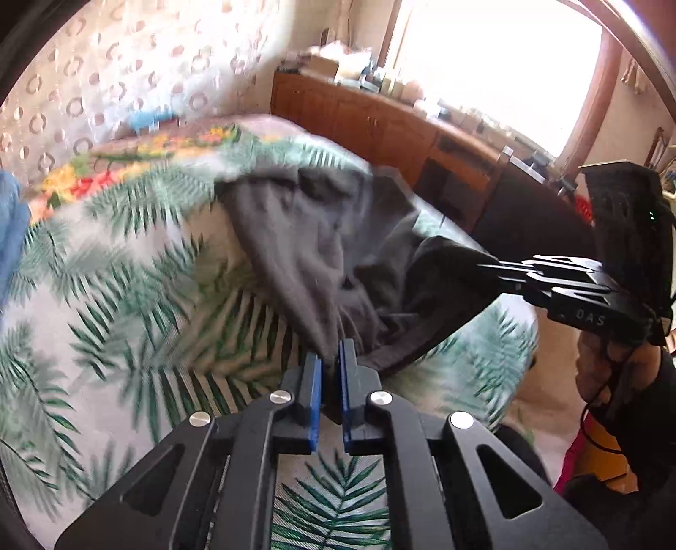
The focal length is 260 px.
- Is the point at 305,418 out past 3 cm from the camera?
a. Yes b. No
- a
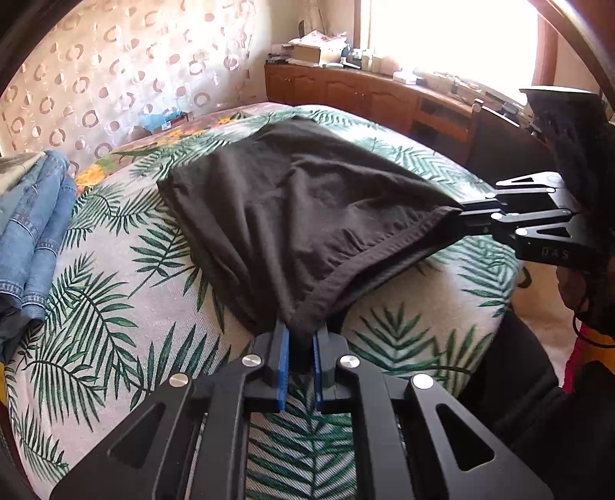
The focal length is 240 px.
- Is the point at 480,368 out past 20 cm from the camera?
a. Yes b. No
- b
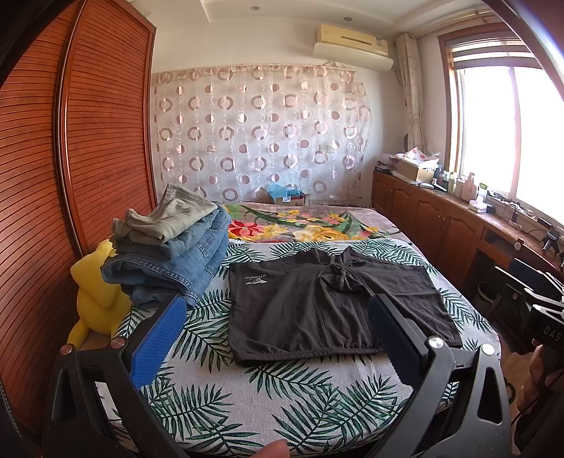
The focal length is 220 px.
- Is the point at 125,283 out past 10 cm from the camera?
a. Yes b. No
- a
